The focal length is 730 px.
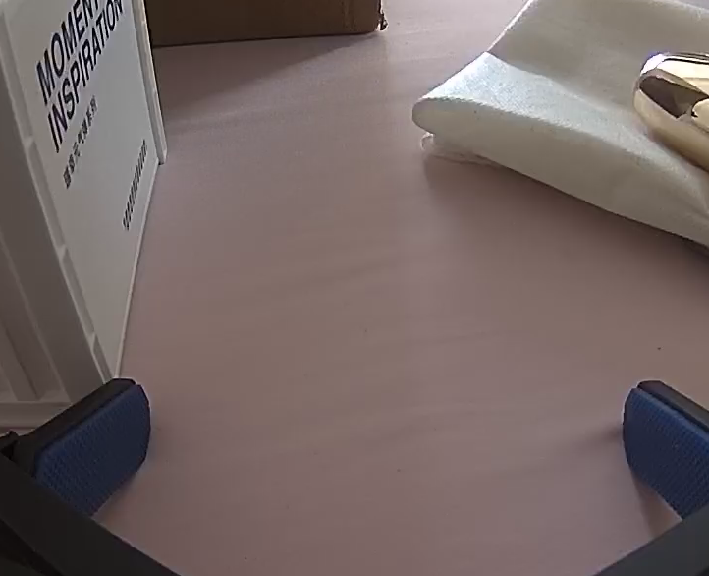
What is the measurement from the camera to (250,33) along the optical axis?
0.965 ft

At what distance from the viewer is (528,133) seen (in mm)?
203

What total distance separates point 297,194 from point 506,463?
0.347ft

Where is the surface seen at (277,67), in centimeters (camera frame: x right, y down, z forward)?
(-3.1, -8.6, 27.9)

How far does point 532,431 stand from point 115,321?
0.096 m

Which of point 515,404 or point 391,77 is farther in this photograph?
point 391,77

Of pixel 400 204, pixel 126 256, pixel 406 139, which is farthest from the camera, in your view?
pixel 406 139

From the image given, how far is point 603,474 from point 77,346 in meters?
0.110

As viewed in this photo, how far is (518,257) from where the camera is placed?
7.65 inches

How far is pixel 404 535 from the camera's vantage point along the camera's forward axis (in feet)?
0.449

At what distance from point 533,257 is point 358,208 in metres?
0.052

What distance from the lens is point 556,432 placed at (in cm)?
15.3

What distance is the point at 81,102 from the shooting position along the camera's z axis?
5.69 inches

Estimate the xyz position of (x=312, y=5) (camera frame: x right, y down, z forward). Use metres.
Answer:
(-0.018, -0.115, 0.287)

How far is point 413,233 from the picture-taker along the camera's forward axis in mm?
203

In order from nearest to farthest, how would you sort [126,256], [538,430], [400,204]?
[538,430] → [126,256] → [400,204]

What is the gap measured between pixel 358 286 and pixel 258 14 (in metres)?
0.155

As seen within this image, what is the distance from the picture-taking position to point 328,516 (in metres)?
0.140

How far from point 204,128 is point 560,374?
148mm

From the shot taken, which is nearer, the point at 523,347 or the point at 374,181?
the point at 523,347

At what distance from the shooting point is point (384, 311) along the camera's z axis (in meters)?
0.181

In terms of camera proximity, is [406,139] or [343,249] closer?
[343,249]

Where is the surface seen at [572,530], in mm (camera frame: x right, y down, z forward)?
(42, 48, 135)
